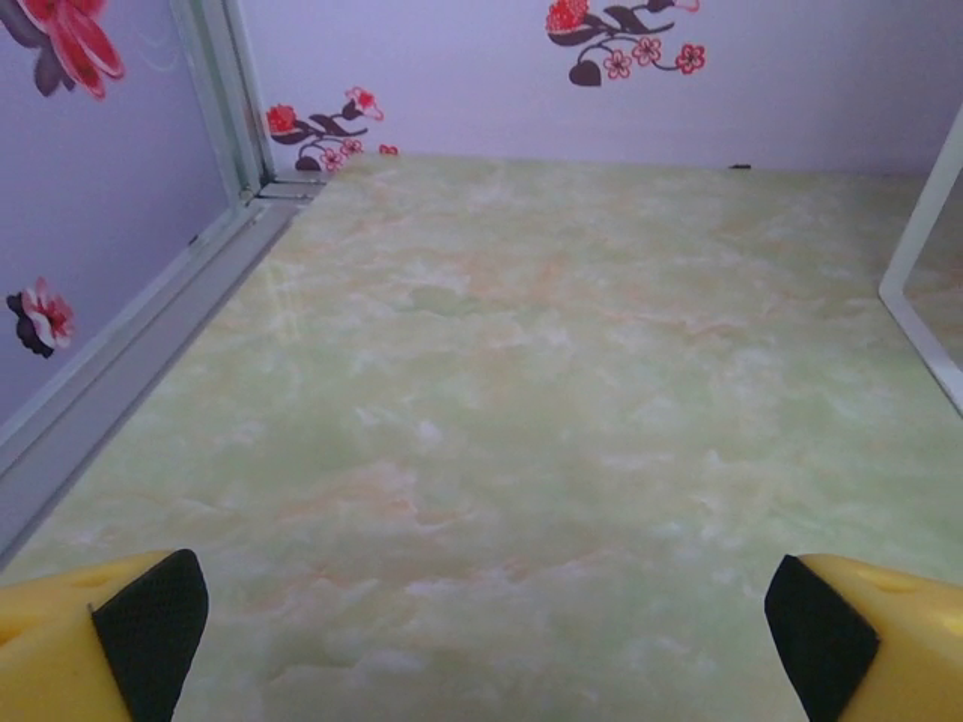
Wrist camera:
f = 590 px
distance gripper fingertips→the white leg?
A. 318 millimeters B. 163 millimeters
A
